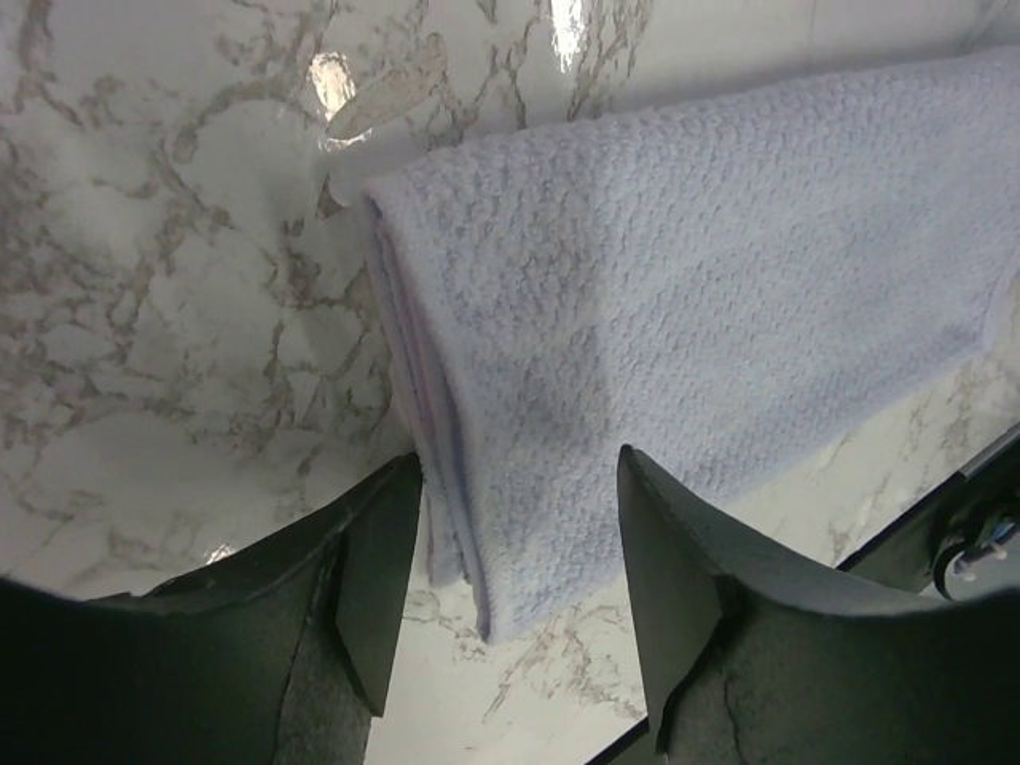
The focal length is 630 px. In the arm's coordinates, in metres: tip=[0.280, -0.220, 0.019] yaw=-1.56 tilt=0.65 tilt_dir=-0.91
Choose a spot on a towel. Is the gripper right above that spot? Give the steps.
Towel: pixel (703, 282)
Where the gripper would land: (512, 463)
Offset right in the image ~ 0.054 m
Offset up in the image ~ 0.035 m
Image right, in the arm's axes = (cos(yaw), sin(yaw)) = (cos(-1.56), sin(-1.56)) = (0.011, -1.000)
Image up, in the arm's axes = (-sin(yaw), cos(yaw)) = (1.000, 0.011)
Move = offset right * image right + offset up * image up = 0.054 * (0.011, -1.000) + 0.035 * (1.000, 0.011) = (0.036, -0.054) m
Goal = tip + move = (0.280, -0.220) + (0.036, -0.054) = (0.316, -0.274) m
Distance to move = sqrt(0.036**2 + (-0.054)**2) = 0.065 m
Lined up (within 0.02 m)? 0.065 >= 0.02, so no
